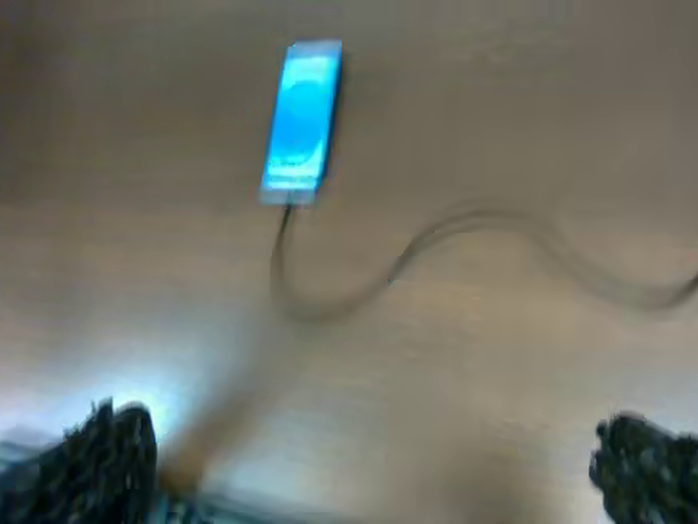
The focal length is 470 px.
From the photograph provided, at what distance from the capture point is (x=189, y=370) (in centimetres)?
55.6

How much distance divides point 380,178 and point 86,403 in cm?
45.8

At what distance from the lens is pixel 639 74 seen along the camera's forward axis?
415mm

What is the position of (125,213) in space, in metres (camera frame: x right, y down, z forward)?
(-0.289, -0.064, 0.636)

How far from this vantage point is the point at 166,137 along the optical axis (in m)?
0.631

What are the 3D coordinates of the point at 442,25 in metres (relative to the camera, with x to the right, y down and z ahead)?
(0.102, -0.256, 0.503)

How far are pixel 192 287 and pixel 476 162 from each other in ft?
1.164

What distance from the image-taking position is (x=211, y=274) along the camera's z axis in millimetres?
566

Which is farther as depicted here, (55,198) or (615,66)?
(55,198)

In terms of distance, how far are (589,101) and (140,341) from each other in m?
0.564

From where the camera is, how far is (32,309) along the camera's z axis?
674 mm

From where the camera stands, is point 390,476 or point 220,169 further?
point 220,169

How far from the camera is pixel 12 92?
776 mm

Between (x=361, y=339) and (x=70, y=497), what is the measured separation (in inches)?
16.23

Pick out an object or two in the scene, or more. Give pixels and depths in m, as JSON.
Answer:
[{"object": "phone", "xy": [304, 117], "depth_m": 0.541}]

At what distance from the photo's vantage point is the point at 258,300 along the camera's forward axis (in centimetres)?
53.5

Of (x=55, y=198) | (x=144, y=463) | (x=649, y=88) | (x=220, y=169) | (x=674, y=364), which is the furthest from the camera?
(x=55, y=198)

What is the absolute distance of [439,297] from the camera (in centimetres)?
45.5
